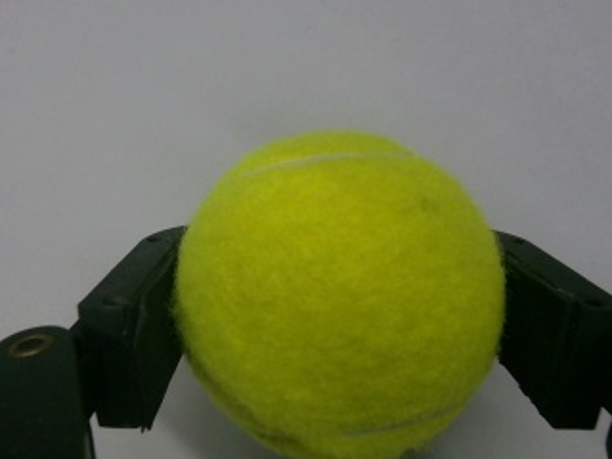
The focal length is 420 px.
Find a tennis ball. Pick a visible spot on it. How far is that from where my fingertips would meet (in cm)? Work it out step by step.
Where the fingertips would meet: at (328, 253), depth ≈ 11.2 cm
Tennis ball: at (339, 306), depth ≈ 6.2 cm
Ahead = object depth − fingertip depth = 6.2 − 11.2 = -5.0 cm
Right of the fingertips ≈ -0.2 cm
Down from the fingertips ≈ 0.5 cm
Distance = √(ahead² + right² + down²) = √((-5.0)² + (-0.2)² + 0.5²) = 5.0 cm
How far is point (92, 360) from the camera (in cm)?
6.4
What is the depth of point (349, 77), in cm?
15.7
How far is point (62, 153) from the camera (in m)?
0.143
